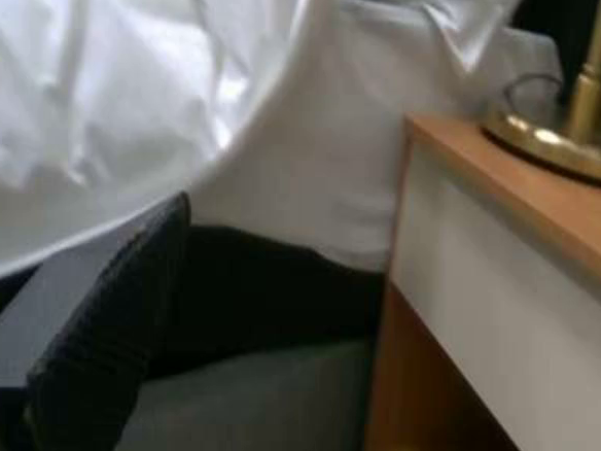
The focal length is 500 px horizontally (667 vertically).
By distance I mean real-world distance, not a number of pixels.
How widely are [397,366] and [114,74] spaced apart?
1.533 ft

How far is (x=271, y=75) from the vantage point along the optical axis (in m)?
0.441

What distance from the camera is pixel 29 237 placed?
41.5cm

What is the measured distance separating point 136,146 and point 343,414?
452mm

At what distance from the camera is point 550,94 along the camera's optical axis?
63.5cm

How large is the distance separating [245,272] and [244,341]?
0.259 ft

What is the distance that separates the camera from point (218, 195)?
54.2 centimetres

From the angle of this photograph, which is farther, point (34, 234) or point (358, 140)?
point (358, 140)

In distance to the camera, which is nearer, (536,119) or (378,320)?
(536,119)

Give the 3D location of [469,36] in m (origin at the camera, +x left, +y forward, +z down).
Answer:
(-0.205, 0.579, -0.172)

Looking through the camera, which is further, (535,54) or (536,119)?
(535,54)

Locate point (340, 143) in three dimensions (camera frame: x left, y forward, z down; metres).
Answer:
(-0.047, 0.583, -0.072)

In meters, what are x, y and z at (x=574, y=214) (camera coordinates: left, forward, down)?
(-0.228, 0.390, -0.006)

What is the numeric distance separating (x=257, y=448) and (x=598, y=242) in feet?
1.548

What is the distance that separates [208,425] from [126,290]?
1.831ft

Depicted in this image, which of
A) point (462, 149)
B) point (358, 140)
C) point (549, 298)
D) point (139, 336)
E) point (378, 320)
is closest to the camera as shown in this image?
point (139, 336)

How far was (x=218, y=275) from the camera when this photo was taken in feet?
1.942

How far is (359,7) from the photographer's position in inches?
22.22

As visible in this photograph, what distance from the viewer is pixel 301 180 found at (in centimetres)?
57.7

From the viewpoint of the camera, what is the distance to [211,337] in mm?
623

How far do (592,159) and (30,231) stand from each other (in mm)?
484

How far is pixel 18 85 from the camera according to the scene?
0.396 m

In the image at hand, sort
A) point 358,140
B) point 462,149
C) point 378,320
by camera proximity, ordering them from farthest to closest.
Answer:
point 378,320 → point 358,140 → point 462,149
